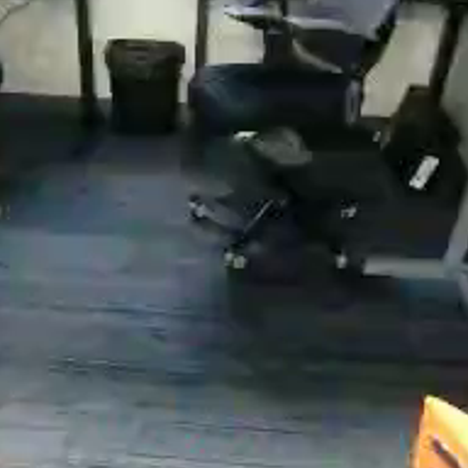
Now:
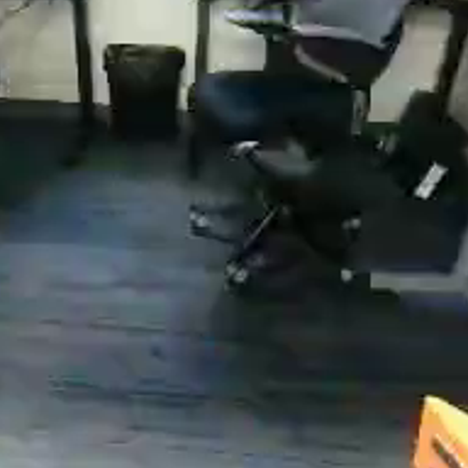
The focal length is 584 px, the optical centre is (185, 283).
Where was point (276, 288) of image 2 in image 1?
[273, 274]
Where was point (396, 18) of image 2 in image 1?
[388, 12]
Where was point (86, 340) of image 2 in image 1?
[90, 322]
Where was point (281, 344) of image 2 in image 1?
[278, 327]
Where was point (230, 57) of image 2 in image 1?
[228, 50]
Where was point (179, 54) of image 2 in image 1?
[178, 49]
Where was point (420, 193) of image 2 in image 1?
[414, 184]
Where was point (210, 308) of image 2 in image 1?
[210, 292]
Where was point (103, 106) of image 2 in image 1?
[105, 99]
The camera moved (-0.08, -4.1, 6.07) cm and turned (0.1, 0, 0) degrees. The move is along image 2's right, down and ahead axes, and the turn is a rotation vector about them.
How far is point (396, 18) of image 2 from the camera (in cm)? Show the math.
Match in image 1: (388, 12)
Lens distortion: small
Without the rotation = (388, 12) rotated by (-0.1, 0, 0) degrees = (388, 13)
Parallax in x = 388 − 396 = -8 px, too small to triangulate
Estimated depth ≈ 155.7 cm
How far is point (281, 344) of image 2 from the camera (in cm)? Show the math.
Match in image 1: (278, 327)
Lens distortion: small
Without the rotation = (278, 327) rotated by (-0.1, 0, 0) degrees = (278, 328)
Parallax in y = 328 − 344 = -16 px
Pixels from centre = 328 − 283 = 45 px
Depth = (focal length × move down − pixels from centre × move ahead) / parallax = (584 × (-4.1) − 45 × 6.07) / (-16) = (-2394.4 − 273.15) / (-16) = -2667.55 / (-16) = 166.7 cm
